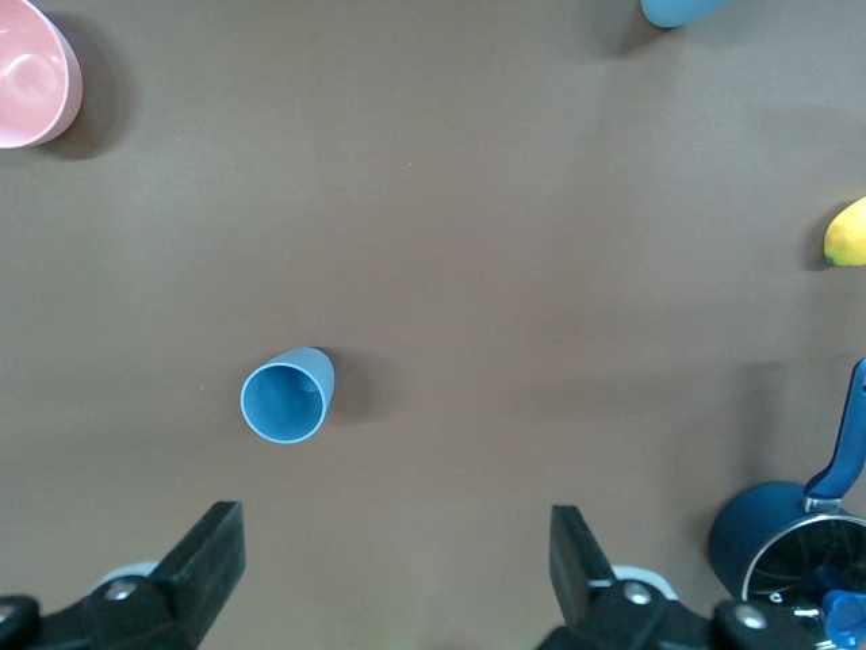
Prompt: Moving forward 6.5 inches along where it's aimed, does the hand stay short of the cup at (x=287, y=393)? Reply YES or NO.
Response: YES

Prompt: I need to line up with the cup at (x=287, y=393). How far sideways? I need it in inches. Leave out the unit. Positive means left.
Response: 5.6

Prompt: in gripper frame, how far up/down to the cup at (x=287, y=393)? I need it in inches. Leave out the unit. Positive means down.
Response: 2.2

